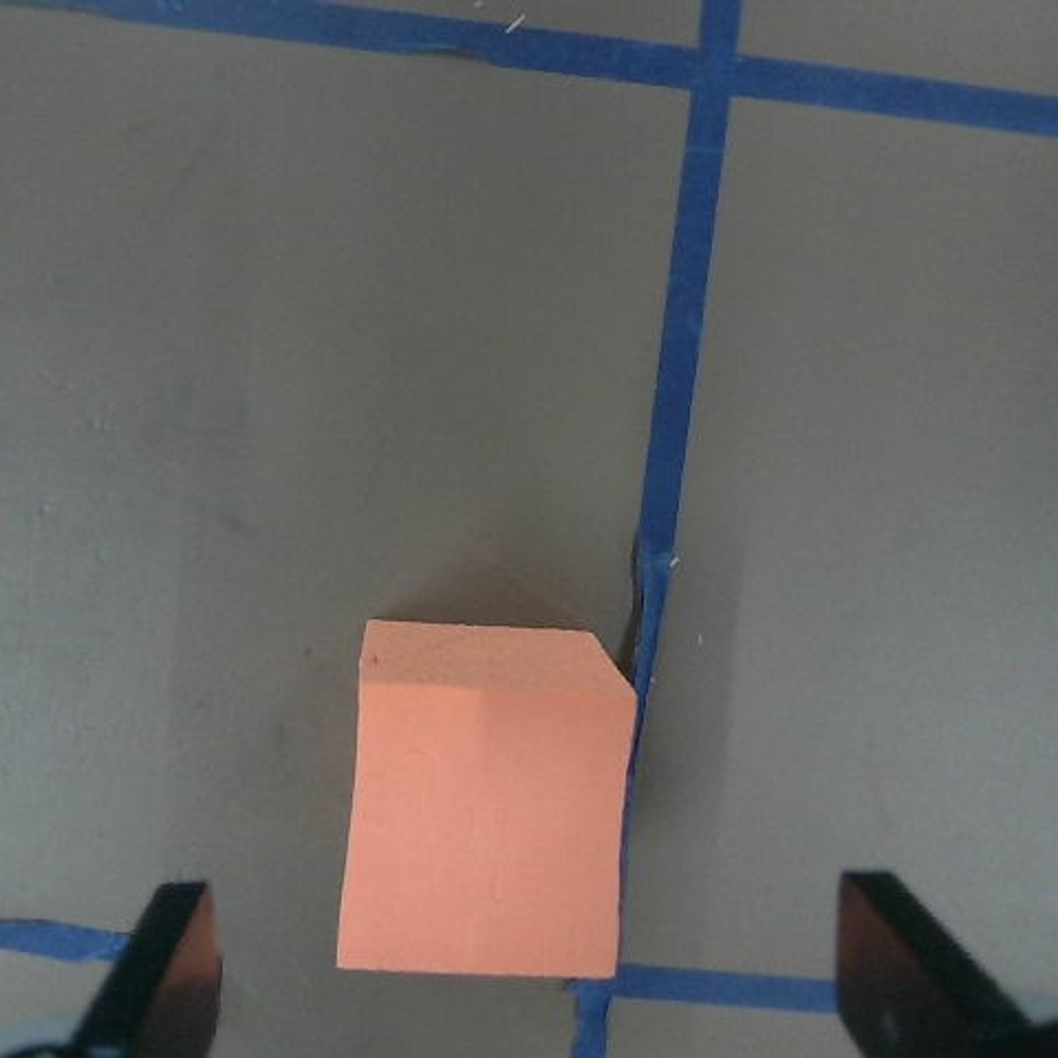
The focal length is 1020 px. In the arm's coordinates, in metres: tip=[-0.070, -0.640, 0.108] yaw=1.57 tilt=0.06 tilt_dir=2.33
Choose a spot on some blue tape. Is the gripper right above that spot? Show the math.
Blue tape: pixel (45, 937)
Where the gripper would land: (494, 799)
Gap right in the picture ≈ -0.116 m
Gap up in the picture ≈ -0.056 m
Picture right, in the arm's axes = (cos(yaw), sin(yaw)) = (cos(1.57), sin(1.57)) = (0.001, 1.000)
Picture up, in the arm's axes = (-sin(yaw), cos(yaw)) = (-1.000, 0.001)
Move = gap right × picture right + gap up × picture up = -0.116 × (0.001, 1.000) + (-0.056) × (-1.000, 0.001) = (0.056, -0.116) m
Target = tip + move = (-0.070, -0.640) + (0.056, -0.116) = (-0.014, -0.756) m
Length of the move = √(0.056² + (-0.116)²) = 0.129 m
Lined up (within 0.02 m)? 0.129 ≥ 0.02, so no
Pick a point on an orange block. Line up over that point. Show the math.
Orange block: pixel (494, 728)
Where the gripper would land: (494, 799)
Gap right in the picture ≈ 0.000 m
Gap up in the picture ≈ 0.015 m
Picture right, in the arm's axes = (cos(yaw), sin(yaw)) = (cos(1.57), sin(1.57)) = (0.001, 1.000)
Picture up, in the arm's axes = (-sin(yaw), cos(yaw)) = (-1.000, 0.001)
Move = gap right × picture right + gap up × picture up = 0.000 × (0.001, 1.000) + 0.015 × (-1.000, 0.001) = (-0.015, 0.000) m
Target = tip + move = (-0.070, -0.640) + (-0.015, 0.000) = (-0.085, -0.640) m
Length of the move = √((-0.015)² + 0.000²) = 0.015 m
Lined up already (within 0.02 m)? 0.015 < 0.02, so yes
